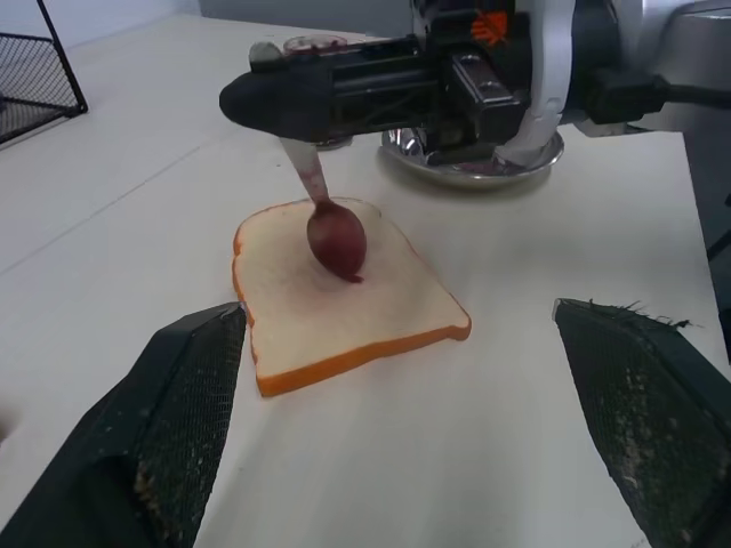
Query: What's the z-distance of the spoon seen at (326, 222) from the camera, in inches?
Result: I'd say 8.7 inches.
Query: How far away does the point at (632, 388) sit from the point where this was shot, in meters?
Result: Its depth is about 0.074 meters.
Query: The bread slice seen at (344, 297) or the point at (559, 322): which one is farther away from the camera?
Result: It's the bread slice seen at (344, 297).
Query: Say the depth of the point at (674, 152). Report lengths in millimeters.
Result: Estimated at 393 millimeters.
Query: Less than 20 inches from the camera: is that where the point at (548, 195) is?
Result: Yes
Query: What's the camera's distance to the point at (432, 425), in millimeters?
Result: Roughly 190 millimeters.
